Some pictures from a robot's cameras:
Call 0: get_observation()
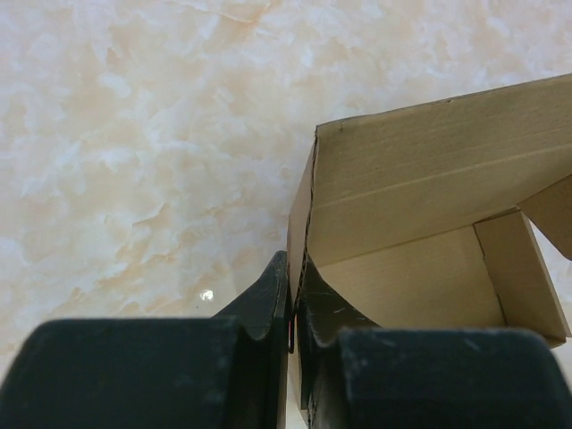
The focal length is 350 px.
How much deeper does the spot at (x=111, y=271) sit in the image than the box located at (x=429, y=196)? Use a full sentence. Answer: The front-to-back separation from the box located at (x=429, y=196) back to the spot at (x=111, y=271) is 0.062 metres.
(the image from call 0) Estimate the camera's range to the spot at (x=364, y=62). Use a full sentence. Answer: Seen from the camera, the spot at (x=364, y=62) lies at a depth of 0.300 metres.
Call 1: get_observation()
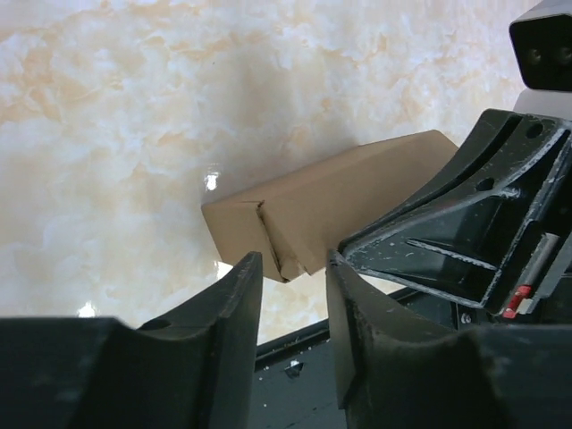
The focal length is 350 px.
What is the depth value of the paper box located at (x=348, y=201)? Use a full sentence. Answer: From where the picture was taken, the paper box located at (x=348, y=201) is about 0.211 metres away.
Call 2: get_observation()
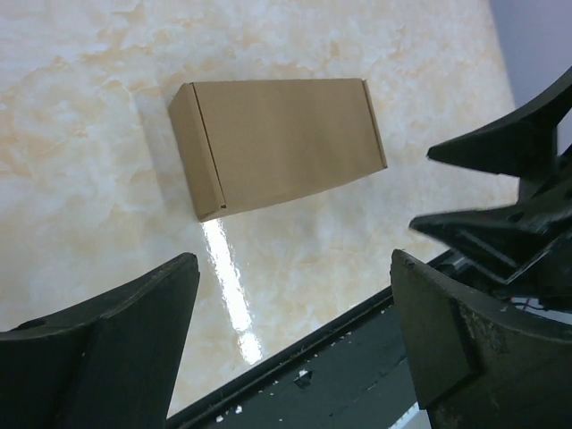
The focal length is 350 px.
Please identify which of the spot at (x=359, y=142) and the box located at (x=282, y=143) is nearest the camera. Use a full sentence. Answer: Comparing the spot at (x=359, y=142) and the box located at (x=282, y=143), the smaller distance from the camera belongs to the box located at (x=282, y=143).
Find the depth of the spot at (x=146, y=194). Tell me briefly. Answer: The scene depth at the spot at (x=146, y=194) is 0.264 metres.
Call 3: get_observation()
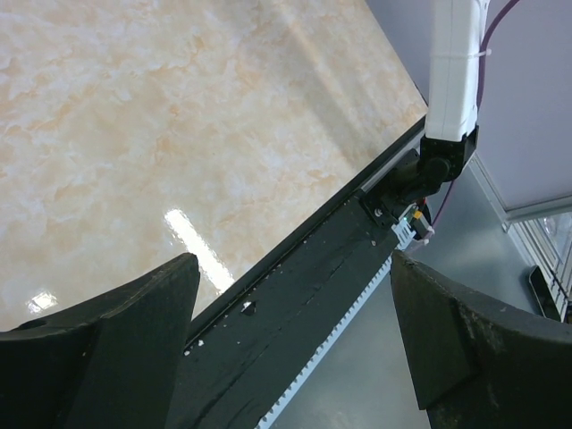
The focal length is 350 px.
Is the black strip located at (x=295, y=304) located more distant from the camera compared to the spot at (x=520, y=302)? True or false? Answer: False.
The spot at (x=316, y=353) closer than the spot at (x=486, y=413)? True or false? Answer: False.
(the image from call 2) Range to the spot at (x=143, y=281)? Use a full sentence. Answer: Relative to the camera, the spot at (x=143, y=281) sits at a depth of 0.106 metres.
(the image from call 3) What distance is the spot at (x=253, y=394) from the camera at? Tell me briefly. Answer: The spot at (x=253, y=394) is at a depth of 0.381 metres.
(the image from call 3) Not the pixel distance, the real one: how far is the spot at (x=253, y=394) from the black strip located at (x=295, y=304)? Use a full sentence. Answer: The spot at (x=253, y=394) and the black strip located at (x=295, y=304) sit about 0.113 metres from each other.
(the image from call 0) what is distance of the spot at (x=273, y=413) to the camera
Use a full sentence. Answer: The distance from the camera to the spot at (x=273, y=413) is 0.073 metres.
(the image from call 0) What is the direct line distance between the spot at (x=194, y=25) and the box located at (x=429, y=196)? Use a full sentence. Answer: In the real scene, the spot at (x=194, y=25) and the box located at (x=429, y=196) are separated by 0.231 metres, point to point.
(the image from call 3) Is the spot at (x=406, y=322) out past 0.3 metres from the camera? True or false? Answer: False.
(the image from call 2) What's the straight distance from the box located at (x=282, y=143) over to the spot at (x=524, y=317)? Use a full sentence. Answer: The segment joining the box located at (x=282, y=143) and the spot at (x=524, y=317) has a length of 0.223 metres.
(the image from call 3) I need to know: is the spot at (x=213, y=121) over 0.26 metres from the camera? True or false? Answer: True.
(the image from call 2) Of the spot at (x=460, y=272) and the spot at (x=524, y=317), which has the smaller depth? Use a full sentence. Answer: From the camera's viewpoint, the closer of the spot at (x=460, y=272) and the spot at (x=524, y=317) is the spot at (x=524, y=317).
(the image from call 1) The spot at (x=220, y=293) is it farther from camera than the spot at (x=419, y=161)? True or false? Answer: False.
